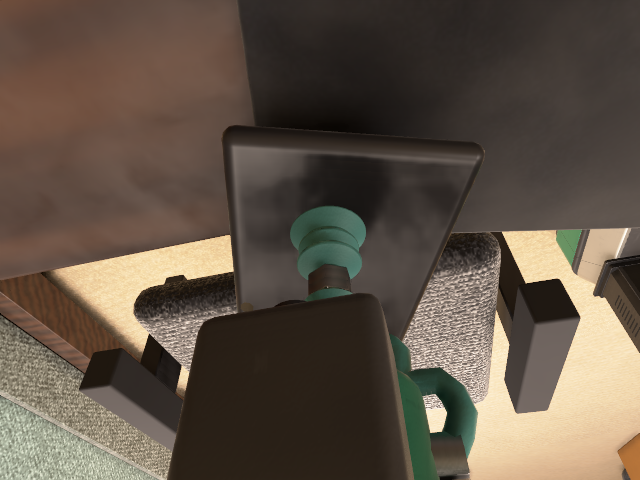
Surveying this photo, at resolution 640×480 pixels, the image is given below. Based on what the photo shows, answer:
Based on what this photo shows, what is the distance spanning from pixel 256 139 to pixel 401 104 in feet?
0.20

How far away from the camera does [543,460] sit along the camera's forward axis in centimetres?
289.7

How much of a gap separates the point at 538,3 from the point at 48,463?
66.44 inches

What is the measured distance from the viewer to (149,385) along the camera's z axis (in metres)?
0.65

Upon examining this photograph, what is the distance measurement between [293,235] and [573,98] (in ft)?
0.35

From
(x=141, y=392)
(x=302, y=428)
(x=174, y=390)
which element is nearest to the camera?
(x=302, y=428)

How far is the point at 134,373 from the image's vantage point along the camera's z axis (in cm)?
61.8

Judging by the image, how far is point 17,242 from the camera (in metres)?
0.19

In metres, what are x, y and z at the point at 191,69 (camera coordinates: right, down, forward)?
(-0.043, -0.057, 0.138)

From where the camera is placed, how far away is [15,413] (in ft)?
4.03

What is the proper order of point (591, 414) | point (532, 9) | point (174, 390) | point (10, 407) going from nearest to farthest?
1. point (532, 9)
2. point (174, 390)
3. point (10, 407)
4. point (591, 414)

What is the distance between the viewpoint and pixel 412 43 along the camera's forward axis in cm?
12.9

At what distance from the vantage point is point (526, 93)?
0.465 ft

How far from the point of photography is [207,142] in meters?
0.16

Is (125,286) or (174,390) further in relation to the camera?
(125,286)

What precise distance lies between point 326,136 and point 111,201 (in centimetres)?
11.2

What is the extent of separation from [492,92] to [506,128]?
0.02m

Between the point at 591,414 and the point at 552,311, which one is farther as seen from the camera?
the point at 591,414

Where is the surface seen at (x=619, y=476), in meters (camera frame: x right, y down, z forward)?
(2.333, 1.842, 3.222)

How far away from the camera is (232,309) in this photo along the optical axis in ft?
1.96

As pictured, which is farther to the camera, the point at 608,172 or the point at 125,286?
the point at 125,286

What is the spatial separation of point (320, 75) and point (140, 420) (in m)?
0.67

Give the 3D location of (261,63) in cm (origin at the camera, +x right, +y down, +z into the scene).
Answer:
(-1.9, -5.7, 13.3)
